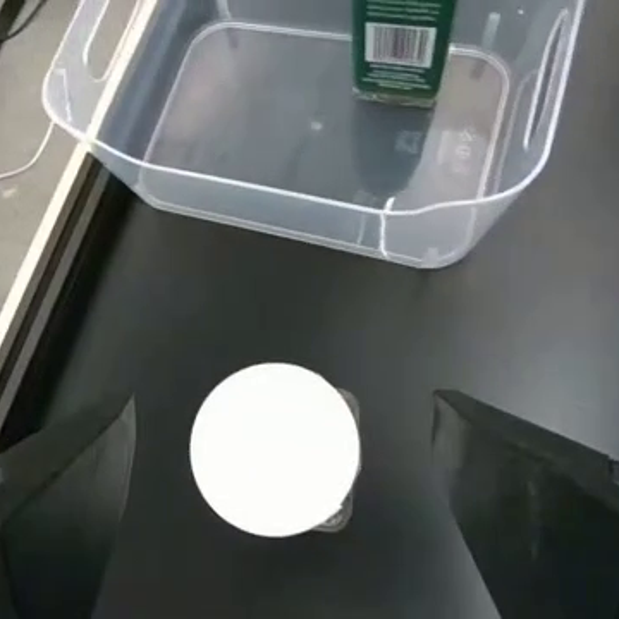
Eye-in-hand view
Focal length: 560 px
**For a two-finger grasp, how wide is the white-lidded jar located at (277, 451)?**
4.5 cm

